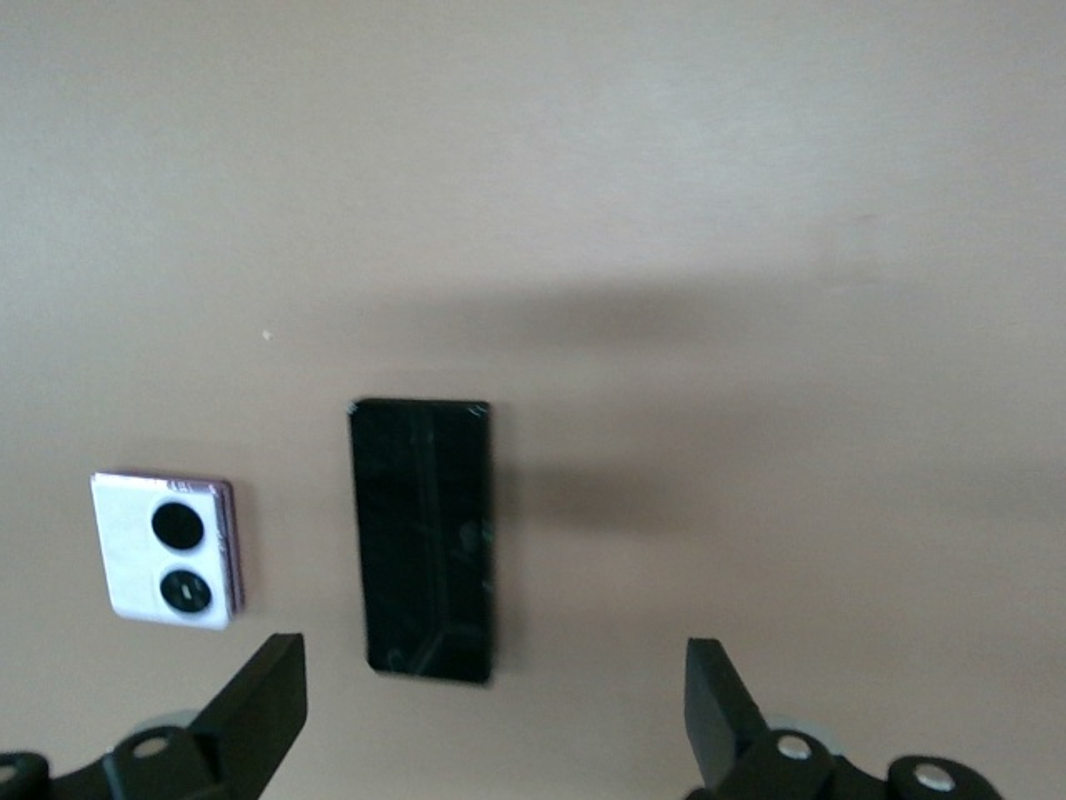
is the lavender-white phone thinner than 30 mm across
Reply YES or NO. NO.
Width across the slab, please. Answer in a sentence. I'd estimate 72 mm.
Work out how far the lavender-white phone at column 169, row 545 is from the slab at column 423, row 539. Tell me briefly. Around 146 mm.
